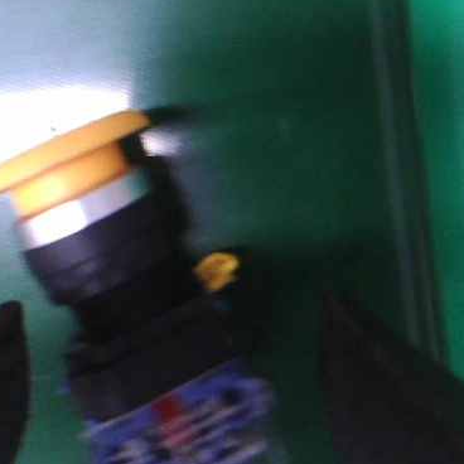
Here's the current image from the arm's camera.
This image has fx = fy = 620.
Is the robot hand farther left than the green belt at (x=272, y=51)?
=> Yes
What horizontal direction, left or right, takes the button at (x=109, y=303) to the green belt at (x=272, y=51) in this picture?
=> Right
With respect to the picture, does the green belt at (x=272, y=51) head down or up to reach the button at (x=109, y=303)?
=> Down
